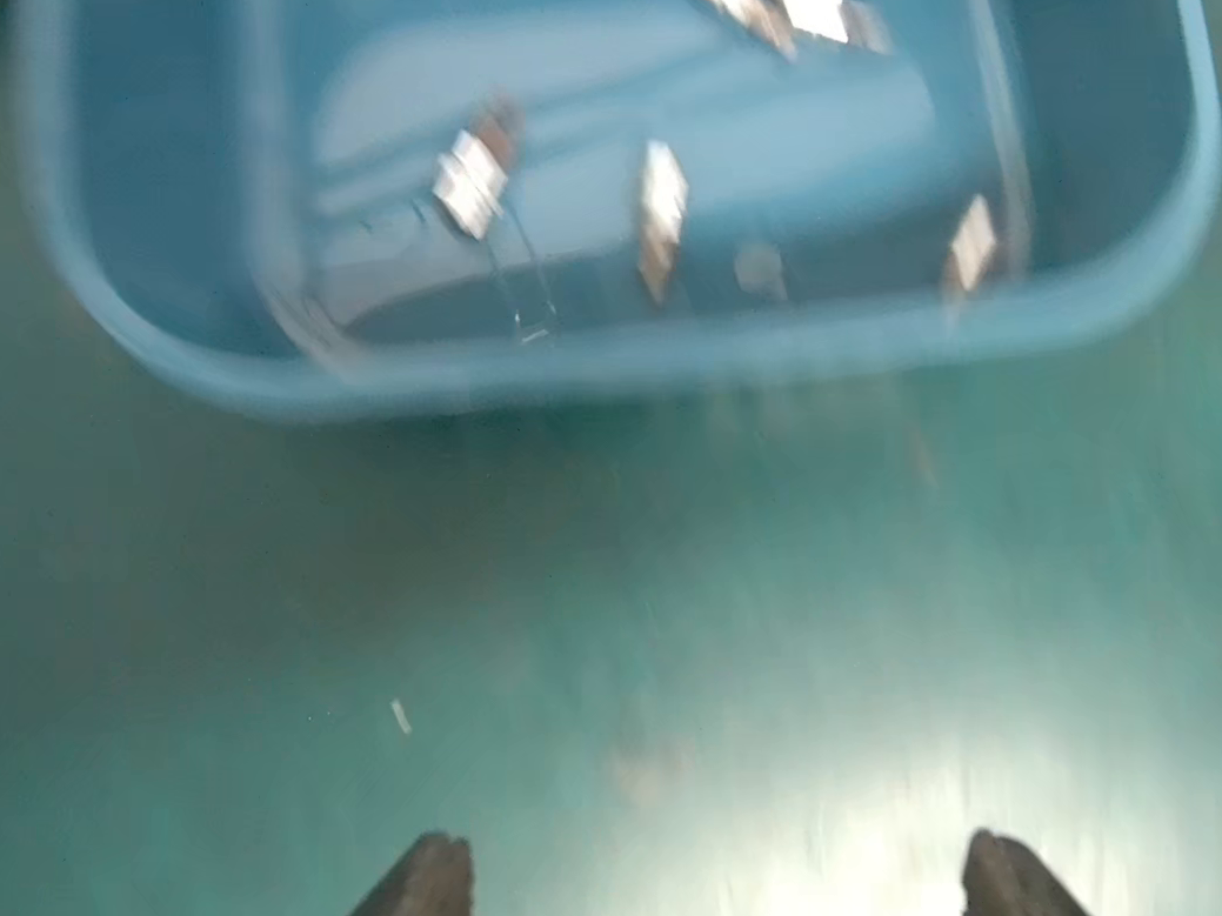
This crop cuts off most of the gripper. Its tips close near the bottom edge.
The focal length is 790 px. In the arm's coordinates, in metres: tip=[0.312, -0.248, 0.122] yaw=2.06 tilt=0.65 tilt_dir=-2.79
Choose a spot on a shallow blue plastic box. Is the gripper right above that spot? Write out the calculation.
Shallow blue plastic box: at (242, 99)
Spot straight below the gripper: (681, 728)
Error right in the image: about -0.115 m
Error up in the image: about 0.151 m
Image right, in the arm's axes = (cos(yaw), sin(yaw)) = (cos(2.06), sin(2.06)) = (-0.470, 0.883)
Image up, in the arm's axes = (-sin(yaw), cos(yaw)) = (-0.883, -0.470)
Move = error right * image right + error up * image up = -0.115 * (-0.470, 0.883) + 0.151 * (-0.883, -0.470) = (-0.079, -0.173) m
Goal = tip + move = (0.312, -0.248) + (-0.079, -0.173) = (0.233, -0.421) m
Distance to move = sqrt((-0.079)^2 + (-0.173)^2) = 0.190 m
Lined up (within 0.02 m)? 0.190 >= 0.02, so no
